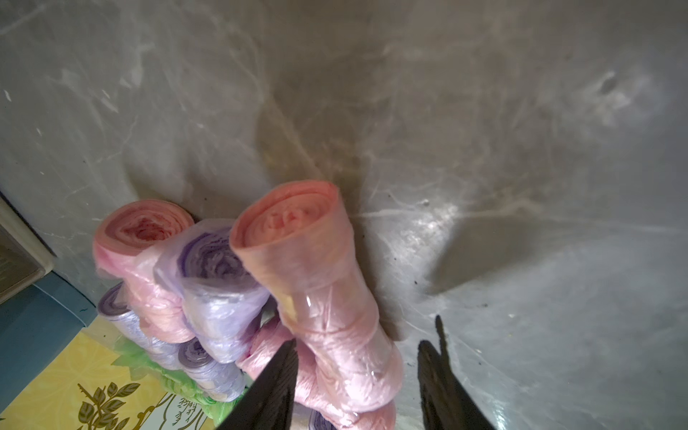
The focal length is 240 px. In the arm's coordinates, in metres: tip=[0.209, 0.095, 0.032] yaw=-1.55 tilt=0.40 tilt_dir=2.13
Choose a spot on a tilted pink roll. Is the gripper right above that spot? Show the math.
Tilted pink roll: at (334, 298)
Spot straight below the gripper: (353, 354)
Offset right in the image ≈ -0.007 m
Offset up in the image ≈ 0.029 m
Image right, in the arm's axes = (cos(yaw), sin(yaw)) = (cos(-1.55), sin(-1.55)) = (0.021, -1.000)
Image up, in the arm's axes = (-sin(yaw), cos(yaw)) = (1.000, 0.021)
Move = offset right × image right + offset up × image up = -0.007 × (0.021, -1.000) + 0.029 × (1.000, 0.021) = (0.029, 0.008) m
Target = tip + move = (0.209, 0.095) + (0.029, 0.008) = (0.238, 0.103) m
Length of the move = √(0.029² + 0.008²) = 0.030 m
Lined up (within 0.02 m)? 0.030 ≥ 0.02, so no
